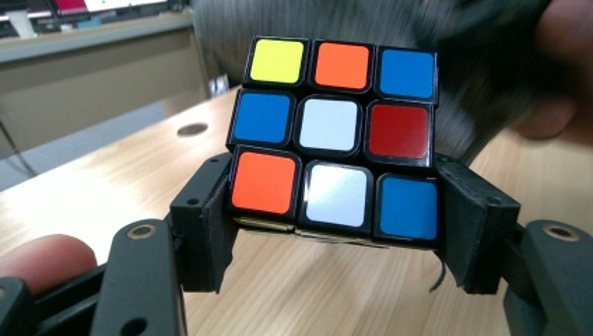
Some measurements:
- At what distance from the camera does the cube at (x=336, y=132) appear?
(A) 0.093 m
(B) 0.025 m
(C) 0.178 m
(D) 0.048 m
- A
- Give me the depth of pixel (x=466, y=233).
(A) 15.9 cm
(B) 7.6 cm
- B
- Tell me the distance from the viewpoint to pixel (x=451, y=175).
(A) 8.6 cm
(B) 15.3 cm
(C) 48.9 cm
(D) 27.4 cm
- A
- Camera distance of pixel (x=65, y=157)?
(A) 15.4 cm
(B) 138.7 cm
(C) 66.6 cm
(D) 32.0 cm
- B
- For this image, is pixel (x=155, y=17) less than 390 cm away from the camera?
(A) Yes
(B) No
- A
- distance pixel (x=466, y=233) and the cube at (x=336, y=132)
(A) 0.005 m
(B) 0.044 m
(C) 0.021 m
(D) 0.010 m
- B
